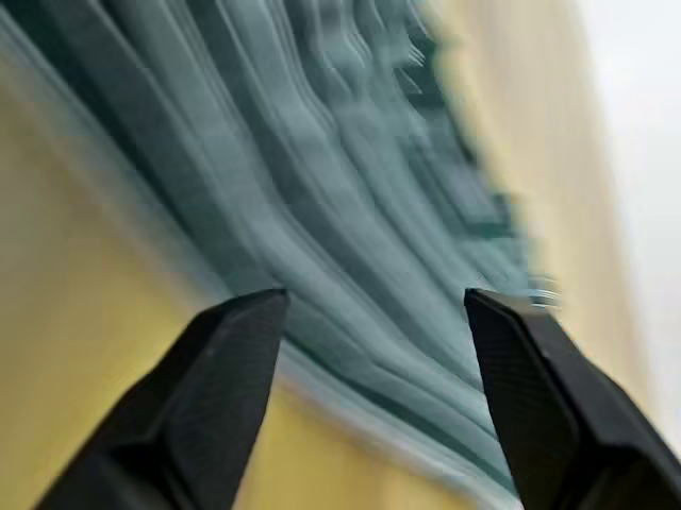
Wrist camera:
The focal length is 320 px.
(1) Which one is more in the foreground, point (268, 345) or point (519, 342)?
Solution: point (519, 342)
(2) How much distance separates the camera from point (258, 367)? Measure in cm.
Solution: 8.0
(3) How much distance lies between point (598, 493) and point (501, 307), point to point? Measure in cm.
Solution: 3.6
